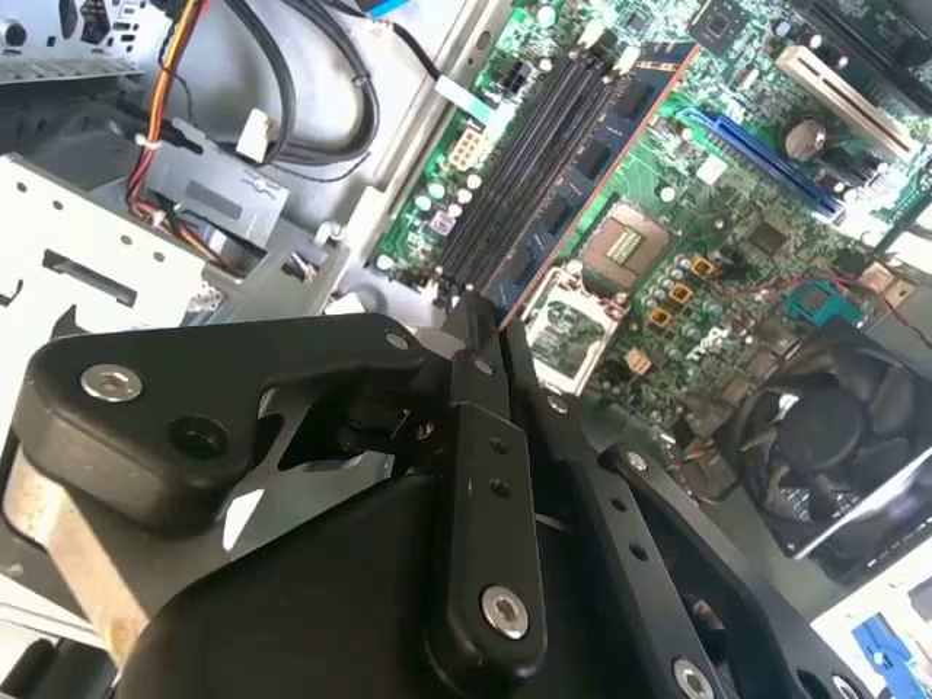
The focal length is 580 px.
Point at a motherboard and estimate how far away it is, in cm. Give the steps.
Location: (677, 182)
Endpoints: (489, 63), (902, 298)
Apparent size = √((902 − 489)² + (298 − 63)²) = 475 px
Real size ≈ 25.0 cm
Distance from the camera = focal length × real size ÷ apparent size = 580 × 25.0 ÷ 475 = 30.5 cm
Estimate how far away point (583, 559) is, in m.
0.082
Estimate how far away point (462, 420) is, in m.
0.093
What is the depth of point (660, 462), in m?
0.365
